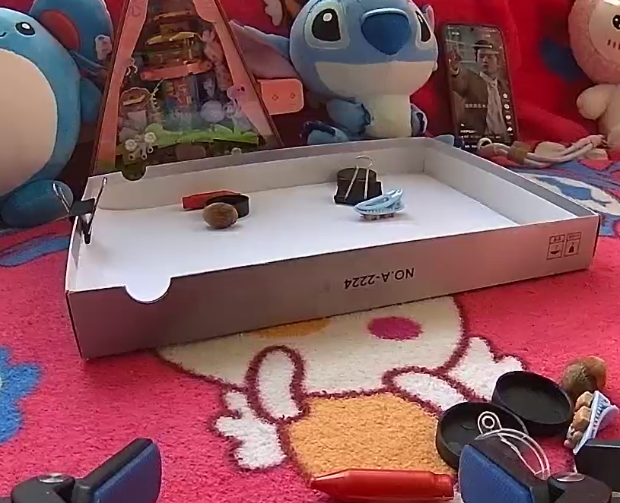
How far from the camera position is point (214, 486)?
0.581ft

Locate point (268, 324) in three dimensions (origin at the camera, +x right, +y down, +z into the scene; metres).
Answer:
(-0.019, 0.034, 0.267)

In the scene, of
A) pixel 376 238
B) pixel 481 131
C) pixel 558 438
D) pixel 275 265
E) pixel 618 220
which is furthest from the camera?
pixel 481 131

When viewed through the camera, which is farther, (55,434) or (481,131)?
(481,131)

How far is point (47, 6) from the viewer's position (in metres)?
0.43

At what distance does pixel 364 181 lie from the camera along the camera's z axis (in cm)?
43.5

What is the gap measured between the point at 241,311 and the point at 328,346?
0.141ft

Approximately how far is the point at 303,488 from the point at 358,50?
1.339 ft

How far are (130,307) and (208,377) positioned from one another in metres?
0.05

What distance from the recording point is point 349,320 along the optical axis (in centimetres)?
27.5

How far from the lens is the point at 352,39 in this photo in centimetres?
48.5

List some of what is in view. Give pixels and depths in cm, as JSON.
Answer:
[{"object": "red crayon", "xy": [381, 485], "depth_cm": 16.4}]

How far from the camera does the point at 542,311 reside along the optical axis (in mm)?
280

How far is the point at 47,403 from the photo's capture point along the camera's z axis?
21.7cm

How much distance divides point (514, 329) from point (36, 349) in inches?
9.30

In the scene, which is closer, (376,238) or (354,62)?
(376,238)

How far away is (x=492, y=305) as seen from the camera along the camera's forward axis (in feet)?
0.94

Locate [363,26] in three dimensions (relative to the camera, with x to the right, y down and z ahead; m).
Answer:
(0.047, -0.202, 0.481)
